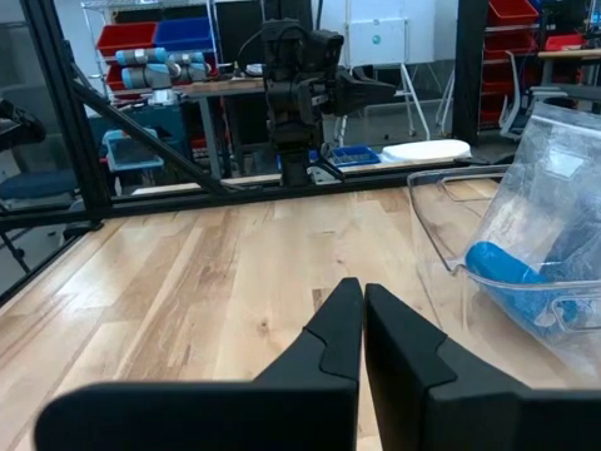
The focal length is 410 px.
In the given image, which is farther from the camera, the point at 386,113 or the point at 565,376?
the point at 386,113

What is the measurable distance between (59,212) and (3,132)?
0.579 feet

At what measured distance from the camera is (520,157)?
405 millimetres

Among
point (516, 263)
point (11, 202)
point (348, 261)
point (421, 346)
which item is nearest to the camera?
point (421, 346)

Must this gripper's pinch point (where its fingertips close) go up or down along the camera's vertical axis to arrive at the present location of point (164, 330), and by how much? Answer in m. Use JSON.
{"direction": "down", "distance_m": 0.085}

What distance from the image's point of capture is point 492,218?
427mm

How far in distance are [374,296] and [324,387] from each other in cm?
5.9

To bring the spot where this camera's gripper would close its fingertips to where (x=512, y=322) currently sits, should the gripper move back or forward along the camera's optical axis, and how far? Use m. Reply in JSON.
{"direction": "forward", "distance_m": 0.249}

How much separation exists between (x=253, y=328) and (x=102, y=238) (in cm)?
38.5

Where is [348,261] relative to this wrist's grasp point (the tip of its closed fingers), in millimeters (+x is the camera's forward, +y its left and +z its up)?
(395, -43, -25)

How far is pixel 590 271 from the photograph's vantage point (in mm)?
303

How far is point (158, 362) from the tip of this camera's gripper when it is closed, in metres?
0.312

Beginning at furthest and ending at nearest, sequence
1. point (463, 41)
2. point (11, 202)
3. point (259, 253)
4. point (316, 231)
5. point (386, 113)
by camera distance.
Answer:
point (386, 113), point (463, 41), point (11, 202), point (316, 231), point (259, 253)

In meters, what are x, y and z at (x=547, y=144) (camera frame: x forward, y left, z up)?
(0.377, -0.239, 0.078)

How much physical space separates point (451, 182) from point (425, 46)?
4241 millimetres

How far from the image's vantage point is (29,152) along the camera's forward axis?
2915mm

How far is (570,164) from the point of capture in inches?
13.68

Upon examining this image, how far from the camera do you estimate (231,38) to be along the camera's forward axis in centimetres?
362.4

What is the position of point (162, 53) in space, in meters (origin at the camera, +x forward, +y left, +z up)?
(2.470, 0.820, 1.026)

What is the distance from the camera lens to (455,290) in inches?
16.38

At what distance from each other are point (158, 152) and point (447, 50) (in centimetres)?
451.4

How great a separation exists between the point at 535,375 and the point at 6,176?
3.433 meters

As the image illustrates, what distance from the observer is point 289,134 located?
2.289 ft

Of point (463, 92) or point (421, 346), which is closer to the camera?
point (421, 346)

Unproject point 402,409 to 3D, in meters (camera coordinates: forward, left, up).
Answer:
(0.069, -0.018, -0.032)

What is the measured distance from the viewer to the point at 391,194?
70.7 centimetres

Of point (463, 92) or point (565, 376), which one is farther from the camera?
point (463, 92)
